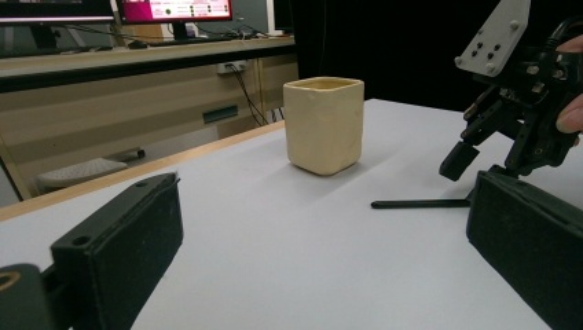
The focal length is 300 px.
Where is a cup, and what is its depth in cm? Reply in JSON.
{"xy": [322, 99], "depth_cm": 33.0}
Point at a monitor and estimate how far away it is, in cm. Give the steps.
Location: (200, 14)
Endpoints: (121, 19), (231, 19)
Size in the image = 231 - 121 = 110 px
Real size ≈ 60.7 cm
Distance from the camera = focal length * real size / size in the image = 300 * 60.7 / 110 = 165.5 cm
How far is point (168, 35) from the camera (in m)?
1.832
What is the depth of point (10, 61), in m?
1.090
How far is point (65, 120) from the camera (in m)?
1.201
